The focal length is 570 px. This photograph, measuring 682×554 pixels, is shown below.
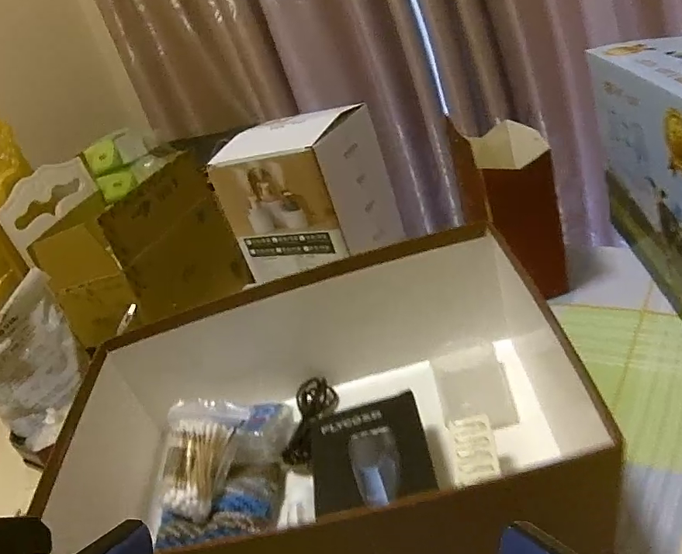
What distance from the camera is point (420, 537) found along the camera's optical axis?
24.8 cm

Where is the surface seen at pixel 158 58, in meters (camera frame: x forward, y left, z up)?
(1.810, 0.600, 0.762)

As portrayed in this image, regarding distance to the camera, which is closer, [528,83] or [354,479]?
[354,479]

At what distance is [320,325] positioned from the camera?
1.569 feet

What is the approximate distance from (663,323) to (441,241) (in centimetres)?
21.0

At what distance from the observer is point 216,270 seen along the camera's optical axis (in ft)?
4.77

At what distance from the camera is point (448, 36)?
50.70 inches

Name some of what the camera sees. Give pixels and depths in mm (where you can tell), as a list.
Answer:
- white product box (306, 200): 567 mm
- black FLYCO box (375, 454): 366 mm
- black cable (313, 413)
- blister pack (476, 450): 341 mm

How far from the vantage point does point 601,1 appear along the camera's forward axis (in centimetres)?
106.4

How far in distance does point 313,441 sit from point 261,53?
1.37 m

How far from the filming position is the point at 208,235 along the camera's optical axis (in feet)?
4.72

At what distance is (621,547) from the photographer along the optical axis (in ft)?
0.96

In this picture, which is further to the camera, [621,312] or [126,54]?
[126,54]

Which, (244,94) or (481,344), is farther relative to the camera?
(244,94)

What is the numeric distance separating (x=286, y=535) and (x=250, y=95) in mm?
1542

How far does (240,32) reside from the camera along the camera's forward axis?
1509mm

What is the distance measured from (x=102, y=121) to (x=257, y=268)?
59.74 inches

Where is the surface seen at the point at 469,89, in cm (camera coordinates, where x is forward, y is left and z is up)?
(135.7, -31.2, 46.9)
